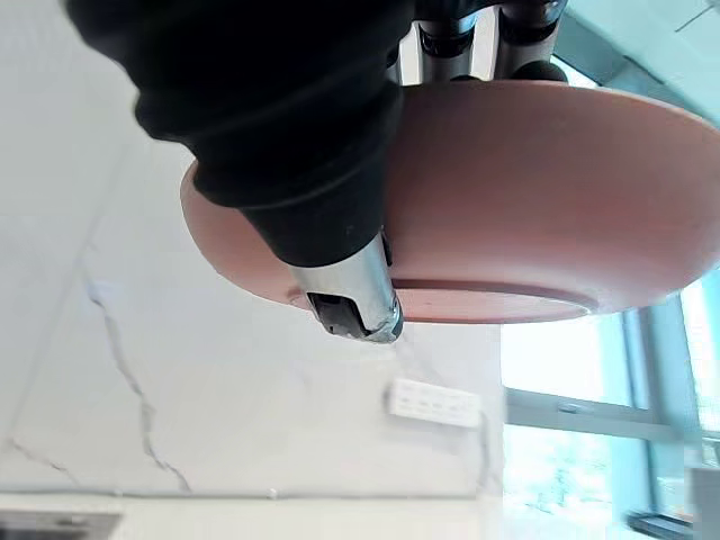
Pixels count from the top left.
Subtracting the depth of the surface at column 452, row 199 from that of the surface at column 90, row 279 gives 0.38 m.
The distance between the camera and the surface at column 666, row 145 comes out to 0.07 m.
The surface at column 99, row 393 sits 0.45 m from the camera.
